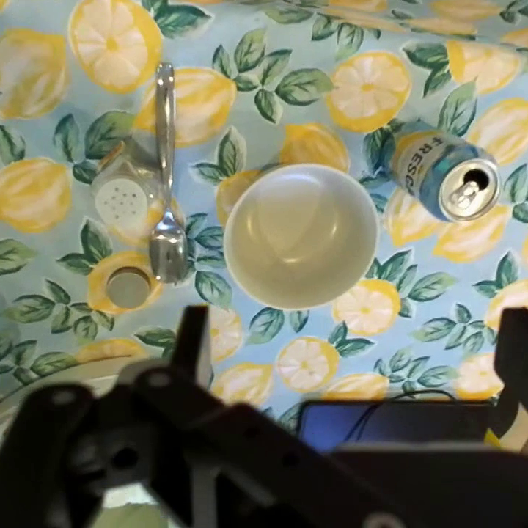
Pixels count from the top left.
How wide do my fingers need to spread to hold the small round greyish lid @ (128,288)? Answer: The true width of the small round greyish lid @ (128,288) is 4.6 cm.
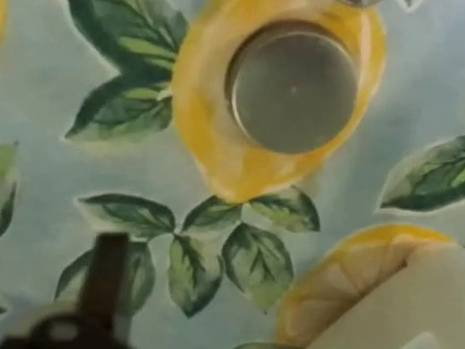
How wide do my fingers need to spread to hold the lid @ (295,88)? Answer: The true width of the lid @ (295,88) is 4.2 cm.
